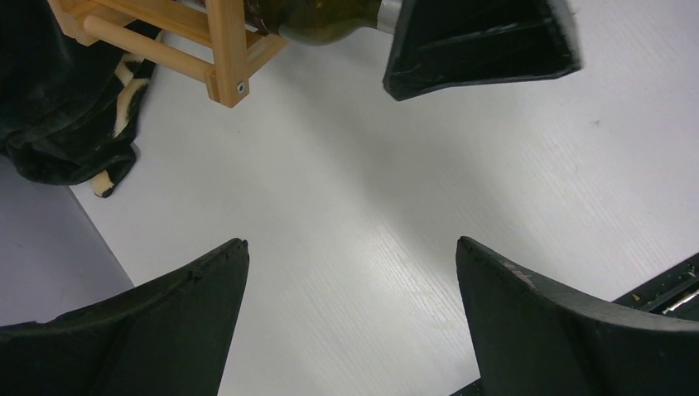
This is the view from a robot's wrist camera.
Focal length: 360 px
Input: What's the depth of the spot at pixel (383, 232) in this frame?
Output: 35.9 centimeters
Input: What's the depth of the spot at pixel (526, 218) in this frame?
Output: 33.2 centimeters
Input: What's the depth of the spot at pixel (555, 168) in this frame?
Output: 32.5 centimeters
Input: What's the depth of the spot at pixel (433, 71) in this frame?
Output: 14.5 centimeters
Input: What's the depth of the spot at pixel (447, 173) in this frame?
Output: 34.4 centimeters
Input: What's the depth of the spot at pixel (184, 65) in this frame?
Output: 21.7 centimeters
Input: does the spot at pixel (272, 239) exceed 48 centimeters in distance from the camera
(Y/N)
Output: N
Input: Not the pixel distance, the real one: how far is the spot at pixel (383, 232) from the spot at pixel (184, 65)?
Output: 22.6 centimeters
